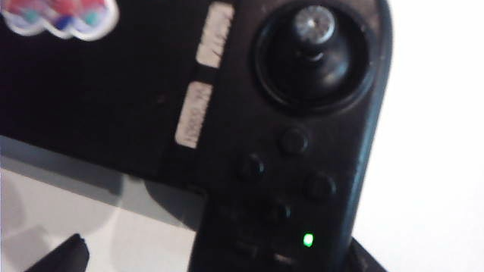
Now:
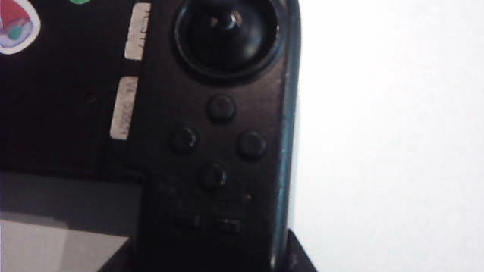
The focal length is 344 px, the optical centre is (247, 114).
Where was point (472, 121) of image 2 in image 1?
out of view
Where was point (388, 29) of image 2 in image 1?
out of view
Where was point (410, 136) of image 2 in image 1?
out of view
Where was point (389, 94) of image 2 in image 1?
out of view
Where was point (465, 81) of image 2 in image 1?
out of view
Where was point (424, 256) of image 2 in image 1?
out of view
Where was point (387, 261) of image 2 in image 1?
out of view
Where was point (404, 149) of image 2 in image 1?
out of view
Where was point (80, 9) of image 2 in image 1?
moved
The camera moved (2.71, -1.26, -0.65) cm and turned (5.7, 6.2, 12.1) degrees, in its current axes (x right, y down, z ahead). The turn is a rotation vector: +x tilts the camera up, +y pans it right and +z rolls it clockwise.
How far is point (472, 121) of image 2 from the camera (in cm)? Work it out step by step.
Match in image 1: out of view, so can't triangulate
Depth ~ 12.8 cm
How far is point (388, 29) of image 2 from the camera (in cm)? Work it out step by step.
Match in image 1: out of view, so can't triangulate
Depth ~ 13.5 cm
